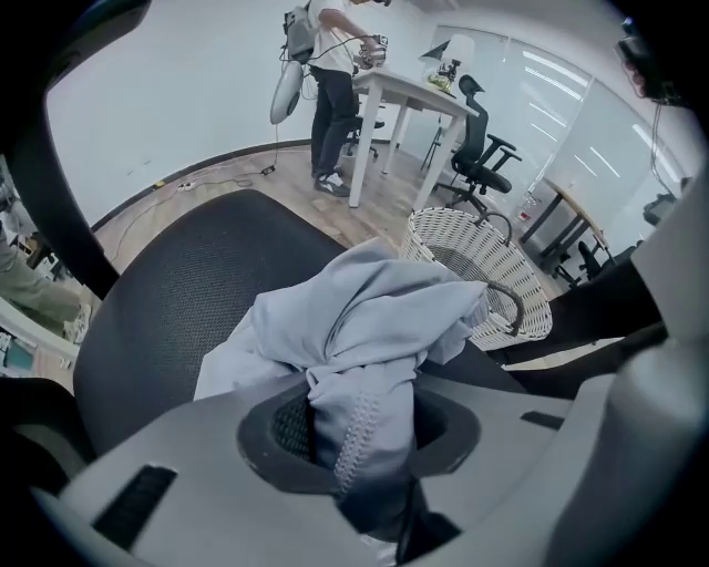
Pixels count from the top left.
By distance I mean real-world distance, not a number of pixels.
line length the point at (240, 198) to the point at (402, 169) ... 218.1cm
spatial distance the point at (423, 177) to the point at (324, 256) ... 223.3cm
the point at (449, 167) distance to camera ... 213.3cm
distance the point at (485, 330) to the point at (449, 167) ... 299.2cm
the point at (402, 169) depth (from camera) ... 176.5cm
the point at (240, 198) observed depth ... 18.2cm
